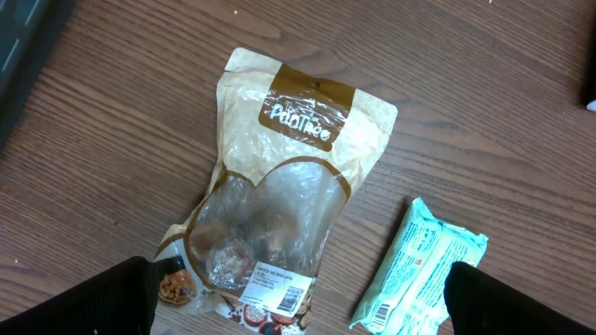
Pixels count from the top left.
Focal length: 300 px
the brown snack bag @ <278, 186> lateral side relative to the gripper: left
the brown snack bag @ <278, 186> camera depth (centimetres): 25
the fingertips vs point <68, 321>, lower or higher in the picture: higher
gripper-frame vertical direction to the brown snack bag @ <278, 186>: down
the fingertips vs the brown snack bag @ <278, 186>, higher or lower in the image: lower
